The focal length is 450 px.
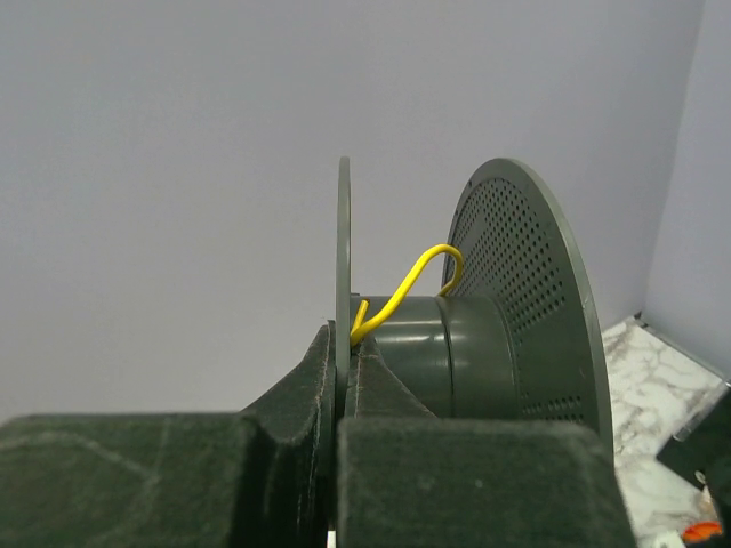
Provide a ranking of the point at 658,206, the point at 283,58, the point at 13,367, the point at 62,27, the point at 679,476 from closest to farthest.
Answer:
the point at 62,27 → the point at 283,58 → the point at 13,367 → the point at 679,476 → the point at 658,206

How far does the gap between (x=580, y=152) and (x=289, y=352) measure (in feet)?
1.89

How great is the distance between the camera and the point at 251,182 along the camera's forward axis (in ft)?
1.82

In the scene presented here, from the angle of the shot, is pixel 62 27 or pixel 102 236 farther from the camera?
pixel 102 236

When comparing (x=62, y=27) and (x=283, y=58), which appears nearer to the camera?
(x=62, y=27)

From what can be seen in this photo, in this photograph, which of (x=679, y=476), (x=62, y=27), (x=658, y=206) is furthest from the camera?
(x=658, y=206)

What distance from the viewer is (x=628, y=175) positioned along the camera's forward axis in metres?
0.80

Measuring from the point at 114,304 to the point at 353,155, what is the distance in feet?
1.18

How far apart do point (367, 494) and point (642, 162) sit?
94.1cm

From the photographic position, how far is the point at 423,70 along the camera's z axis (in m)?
0.57

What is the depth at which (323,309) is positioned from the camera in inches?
27.19

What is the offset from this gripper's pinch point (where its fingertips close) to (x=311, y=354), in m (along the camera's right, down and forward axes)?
(-0.008, 0.000, -0.034)

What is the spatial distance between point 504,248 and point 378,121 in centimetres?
45.3

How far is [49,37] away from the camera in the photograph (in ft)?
1.36

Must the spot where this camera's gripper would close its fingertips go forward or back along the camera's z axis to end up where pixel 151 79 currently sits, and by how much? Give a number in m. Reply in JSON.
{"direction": "forward", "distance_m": 0.312}

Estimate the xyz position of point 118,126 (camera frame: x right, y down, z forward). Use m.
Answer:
(-0.266, -0.163, 0.471)

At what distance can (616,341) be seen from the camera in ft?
3.16

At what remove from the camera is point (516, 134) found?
670mm

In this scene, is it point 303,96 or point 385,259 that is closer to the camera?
point 303,96

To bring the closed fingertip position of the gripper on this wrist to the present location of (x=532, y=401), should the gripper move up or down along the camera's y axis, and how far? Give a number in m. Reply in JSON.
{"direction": "down", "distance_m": 0.022}

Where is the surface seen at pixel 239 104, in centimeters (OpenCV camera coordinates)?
(-14.7, -19.9, 50.5)

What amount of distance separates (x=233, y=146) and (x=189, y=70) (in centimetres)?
9.1

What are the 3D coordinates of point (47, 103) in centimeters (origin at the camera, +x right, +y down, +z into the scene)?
(-31.9, -17.5, 43.9)

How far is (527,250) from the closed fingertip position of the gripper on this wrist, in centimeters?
6.7

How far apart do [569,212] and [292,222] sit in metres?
0.50

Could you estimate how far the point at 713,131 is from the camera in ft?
2.45

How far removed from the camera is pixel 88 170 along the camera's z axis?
481 mm
